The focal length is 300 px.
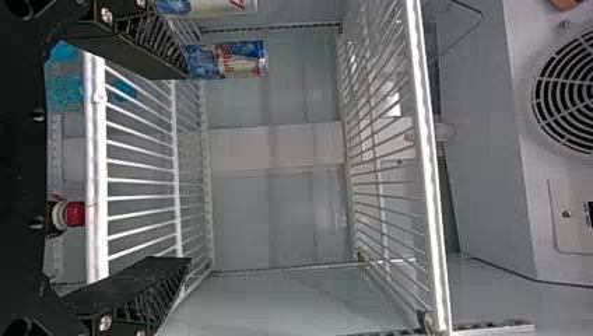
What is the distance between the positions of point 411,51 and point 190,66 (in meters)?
0.315

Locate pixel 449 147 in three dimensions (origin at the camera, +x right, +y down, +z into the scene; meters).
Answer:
(0.285, -0.036, 0.581)

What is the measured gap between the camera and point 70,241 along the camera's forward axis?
0.577 meters

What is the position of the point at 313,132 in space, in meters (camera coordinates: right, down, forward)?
(0.025, -0.067, 0.595)

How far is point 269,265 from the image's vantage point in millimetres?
596

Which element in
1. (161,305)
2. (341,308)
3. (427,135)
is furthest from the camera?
(341,308)

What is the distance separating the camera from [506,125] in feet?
1.416

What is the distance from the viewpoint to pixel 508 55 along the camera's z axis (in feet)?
1.381

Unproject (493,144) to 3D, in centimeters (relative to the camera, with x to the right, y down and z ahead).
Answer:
(29.5, -3.3, 46.5)

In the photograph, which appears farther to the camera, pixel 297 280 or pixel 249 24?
pixel 249 24

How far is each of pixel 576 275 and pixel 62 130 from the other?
0.878 m

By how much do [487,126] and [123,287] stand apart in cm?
51.7

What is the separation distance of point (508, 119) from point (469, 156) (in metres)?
0.107

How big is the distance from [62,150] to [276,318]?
1.776 ft

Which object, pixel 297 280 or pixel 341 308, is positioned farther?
pixel 297 280

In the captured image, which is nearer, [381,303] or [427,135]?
[427,135]

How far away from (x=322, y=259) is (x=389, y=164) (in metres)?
0.234

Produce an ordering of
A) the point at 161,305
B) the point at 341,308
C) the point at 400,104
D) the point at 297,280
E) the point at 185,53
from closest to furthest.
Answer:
the point at 161,305
the point at 341,308
the point at 185,53
the point at 297,280
the point at 400,104

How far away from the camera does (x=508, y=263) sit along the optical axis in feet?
1.479

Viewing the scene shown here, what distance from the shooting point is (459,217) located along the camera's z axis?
0.569m

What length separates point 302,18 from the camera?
0.570 metres

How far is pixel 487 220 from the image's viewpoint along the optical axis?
0.491 metres

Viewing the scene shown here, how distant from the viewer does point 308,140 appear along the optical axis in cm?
59.4
